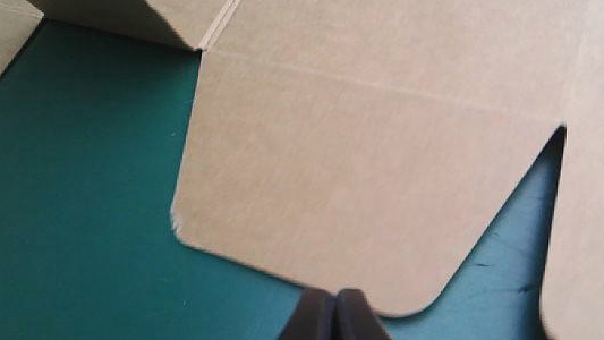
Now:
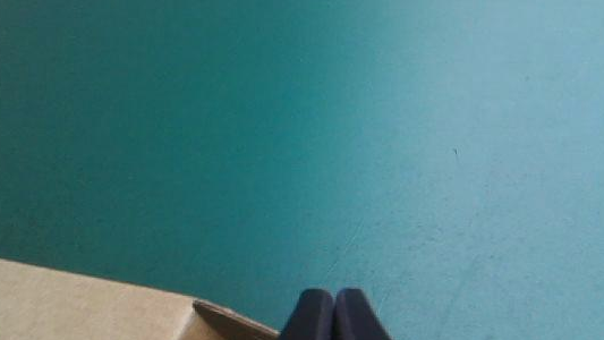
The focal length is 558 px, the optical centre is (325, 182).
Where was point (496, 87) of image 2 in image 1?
out of view
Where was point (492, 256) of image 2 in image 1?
out of view
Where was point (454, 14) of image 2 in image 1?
out of view
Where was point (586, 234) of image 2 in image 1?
out of view
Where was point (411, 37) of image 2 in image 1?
out of view
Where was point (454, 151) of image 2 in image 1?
out of view
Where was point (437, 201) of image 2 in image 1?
out of view
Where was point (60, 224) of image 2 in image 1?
out of view
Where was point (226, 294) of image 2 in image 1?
out of view
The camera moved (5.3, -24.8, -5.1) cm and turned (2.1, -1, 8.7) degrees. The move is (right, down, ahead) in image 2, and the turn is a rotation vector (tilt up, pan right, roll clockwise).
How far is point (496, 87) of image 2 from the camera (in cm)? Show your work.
In image 1: out of view, so can't triangulate
Estimated depth ~ 46.7 cm
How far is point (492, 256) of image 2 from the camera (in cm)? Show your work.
In image 1: out of view, so can't triangulate
Estimated depth ~ 39.3 cm
